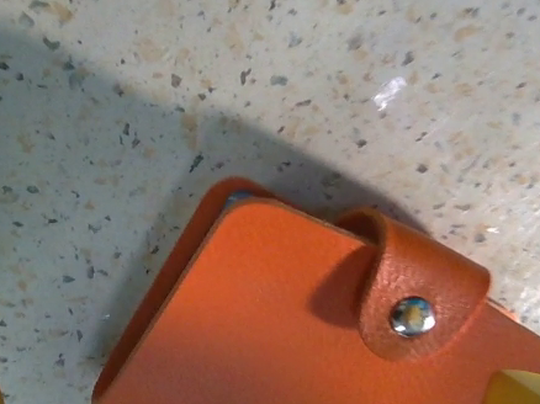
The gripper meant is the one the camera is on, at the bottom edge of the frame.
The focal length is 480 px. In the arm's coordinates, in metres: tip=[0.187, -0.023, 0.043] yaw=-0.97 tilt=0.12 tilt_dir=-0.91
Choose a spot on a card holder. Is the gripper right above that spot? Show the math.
Card holder: at (269, 344)
Where the gripper would land: (231, 333)
Error right in the image ≈ 0.009 m
Error up in the image ≈ -0.004 m
Image right, in the arm's axes = (cos(yaw), sin(yaw)) = (cos(-0.97), sin(-0.97)) = (0.565, -0.825)
Image up, in the arm's axes = (-sin(yaw), cos(yaw)) = (0.825, 0.565)
Move = error right × image right + error up × image up = 0.009 × (0.565, -0.825) + (-0.004) × (0.825, 0.565) = (0.002, -0.010) m
Target = tip + move = (0.187, -0.023) + (0.002, -0.010) = (0.189, -0.033) m
Distance to move = √(0.002² + (-0.010)²) = 0.010 m
Lined up (within 0.02 m)? 0.010 < 0.02, so yes
